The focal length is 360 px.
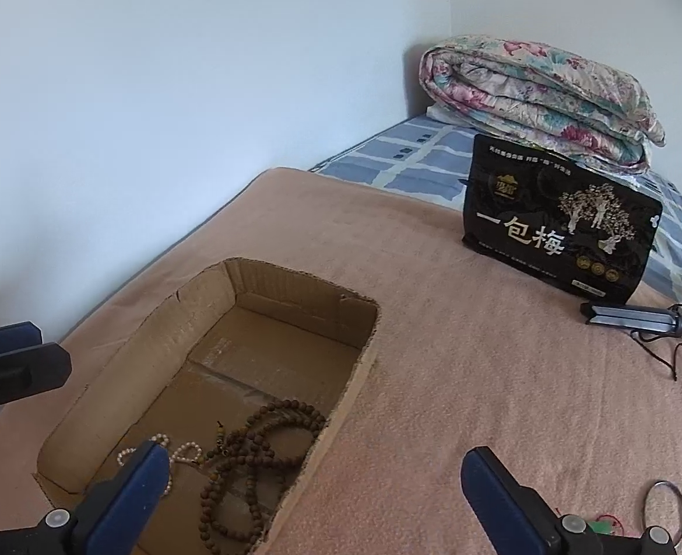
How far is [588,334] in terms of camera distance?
1.078 ft

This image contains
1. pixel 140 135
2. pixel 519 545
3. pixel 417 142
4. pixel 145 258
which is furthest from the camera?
pixel 417 142

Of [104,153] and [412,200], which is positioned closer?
[104,153]

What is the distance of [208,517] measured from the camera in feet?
0.620

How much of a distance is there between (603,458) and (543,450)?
0.215 feet

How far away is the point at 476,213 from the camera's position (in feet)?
1.343

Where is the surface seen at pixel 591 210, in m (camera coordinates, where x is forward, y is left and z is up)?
(0.322, -0.275, 0.086)

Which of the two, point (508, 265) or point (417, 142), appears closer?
point (508, 265)

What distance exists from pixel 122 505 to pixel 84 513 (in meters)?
0.011

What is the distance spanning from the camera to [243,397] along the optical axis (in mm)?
273

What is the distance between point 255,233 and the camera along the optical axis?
1.561ft

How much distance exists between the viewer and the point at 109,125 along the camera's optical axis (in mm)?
339

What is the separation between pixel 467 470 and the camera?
9.6 centimetres

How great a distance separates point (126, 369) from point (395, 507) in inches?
9.21

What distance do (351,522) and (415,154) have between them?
2.412 ft

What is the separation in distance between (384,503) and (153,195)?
1.469ft

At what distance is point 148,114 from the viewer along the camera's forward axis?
0.380 meters

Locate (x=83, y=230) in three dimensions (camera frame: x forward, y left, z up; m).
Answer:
(0.351, 0.305, 0.071)

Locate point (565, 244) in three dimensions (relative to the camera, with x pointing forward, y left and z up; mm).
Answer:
(353, -255, 48)

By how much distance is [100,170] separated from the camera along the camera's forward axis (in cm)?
34.9

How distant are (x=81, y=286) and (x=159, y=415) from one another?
0.229 meters

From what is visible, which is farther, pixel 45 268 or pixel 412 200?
pixel 412 200

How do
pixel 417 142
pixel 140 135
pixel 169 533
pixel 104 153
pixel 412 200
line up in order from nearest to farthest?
pixel 169 533 → pixel 104 153 → pixel 140 135 → pixel 412 200 → pixel 417 142
